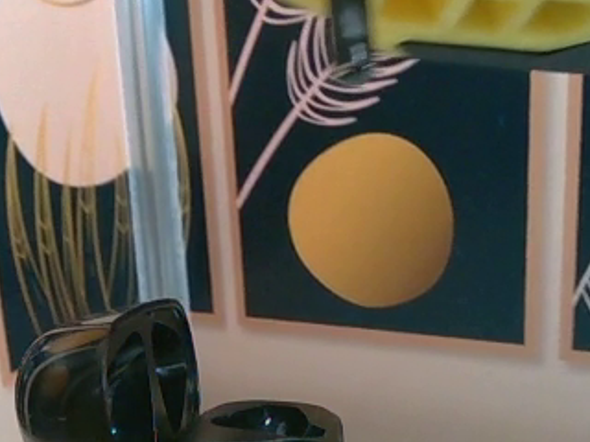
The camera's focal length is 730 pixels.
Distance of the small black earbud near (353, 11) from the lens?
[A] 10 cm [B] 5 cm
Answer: A
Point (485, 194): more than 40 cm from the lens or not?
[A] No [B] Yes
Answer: B
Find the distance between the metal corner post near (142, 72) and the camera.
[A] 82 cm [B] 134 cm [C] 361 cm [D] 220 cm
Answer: A
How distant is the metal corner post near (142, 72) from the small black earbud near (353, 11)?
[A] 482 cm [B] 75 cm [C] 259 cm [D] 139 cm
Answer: B
